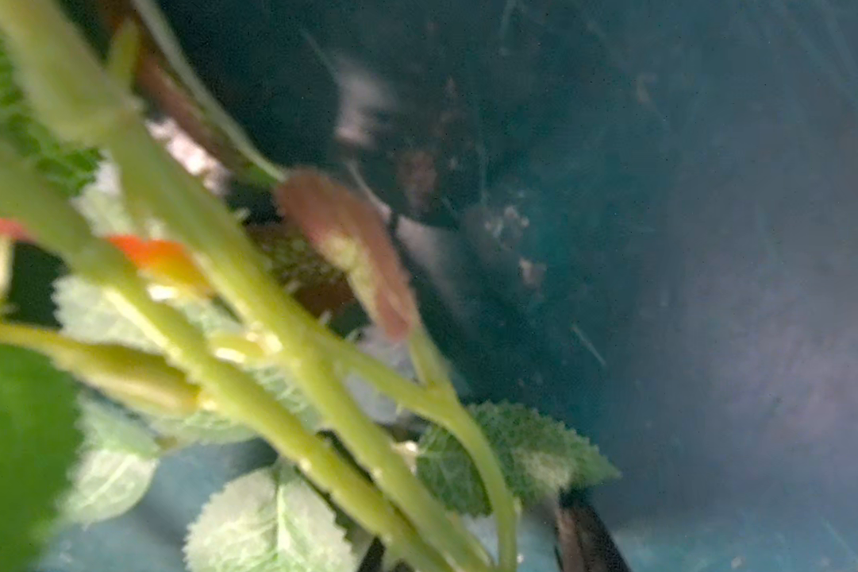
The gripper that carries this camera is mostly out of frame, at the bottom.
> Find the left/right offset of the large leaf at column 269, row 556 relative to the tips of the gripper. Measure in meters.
My estimate is 0.036 m to the left.
